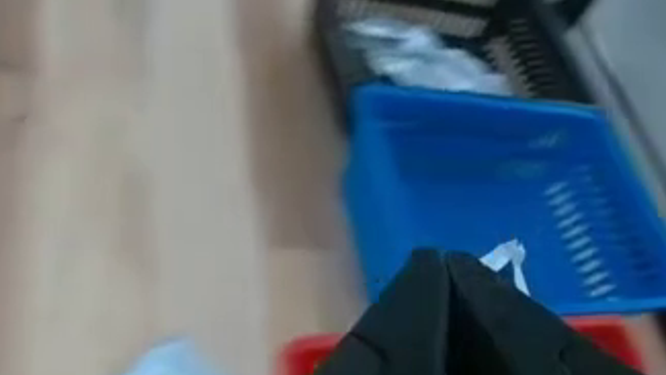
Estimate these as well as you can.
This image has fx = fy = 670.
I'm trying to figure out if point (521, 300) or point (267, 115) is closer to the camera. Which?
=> point (521, 300)
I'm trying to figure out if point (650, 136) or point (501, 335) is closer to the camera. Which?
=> point (501, 335)
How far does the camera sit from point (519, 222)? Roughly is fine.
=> 36 centimetres
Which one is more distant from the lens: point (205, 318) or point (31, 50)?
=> point (31, 50)
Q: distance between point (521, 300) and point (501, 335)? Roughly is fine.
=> 1 centimetre
